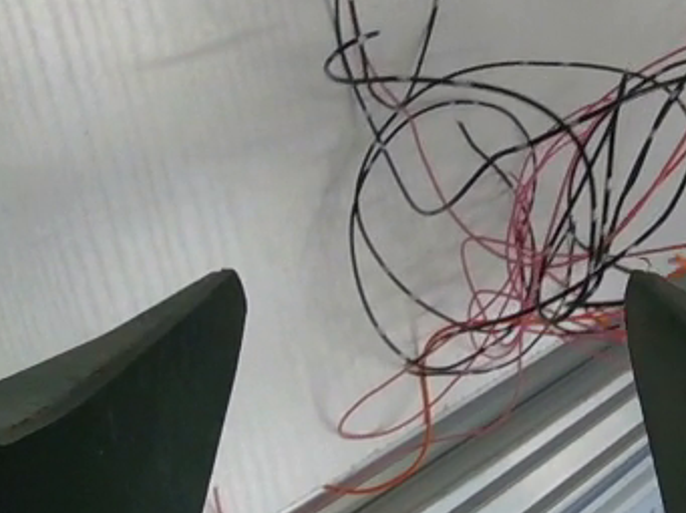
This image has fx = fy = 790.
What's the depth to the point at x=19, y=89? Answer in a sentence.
It's roughly 0.221 meters from the lens.
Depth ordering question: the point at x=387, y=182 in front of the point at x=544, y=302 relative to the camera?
yes
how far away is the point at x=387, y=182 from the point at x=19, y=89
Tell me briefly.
Looks like 0.131 meters.
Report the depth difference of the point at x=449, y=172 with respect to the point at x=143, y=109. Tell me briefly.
0.072 meters.
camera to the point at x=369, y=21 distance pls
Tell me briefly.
Looks like 0.276 meters.
